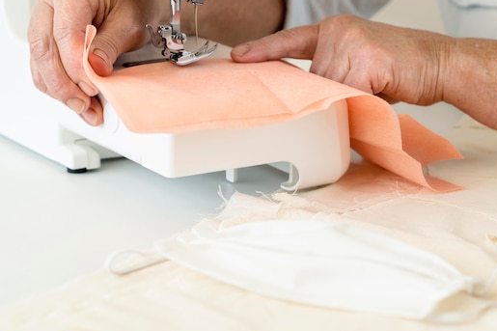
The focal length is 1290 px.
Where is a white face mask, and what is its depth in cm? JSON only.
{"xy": [328, 266], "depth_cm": 70.6}
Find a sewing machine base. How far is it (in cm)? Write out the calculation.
Location: (224, 147)
Endpoints: (68, 138), (348, 150)
Size in the image = √((348 - 68)² + (150 - 138)²) = 280 px
Physical size ≈ 18.7 cm
Distance from the camera = focal length · physical size / size in the image = 1290 · 18.7 / 280 = 86.2 cm
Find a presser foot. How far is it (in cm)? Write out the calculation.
Location: (178, 46)
Endpoints: (149, 33), (207, 56)
Size in the image = √((207 - 149)² + (56 - 33)²) = 62 px
Physical size ≈ 4.3 cm
Distance from the camera = focal length · physical size / size in the image = 1290 · 4.3 / 62 = 89.5 cm
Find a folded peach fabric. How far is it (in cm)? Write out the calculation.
Location: (265, 107)
Endpoints: (86, 72), (456, 151)
Size in the image = √((456 - 86)² + (151 - 72)²) = 378 px
Physical size ≈ 24.8 cm
Distance from the camera = focal length · physical size / size in the image = 1290 · 24.8 / 378 = 84.6 cm
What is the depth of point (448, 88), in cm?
96.7
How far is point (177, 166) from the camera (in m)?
0.816
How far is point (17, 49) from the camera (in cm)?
95.4
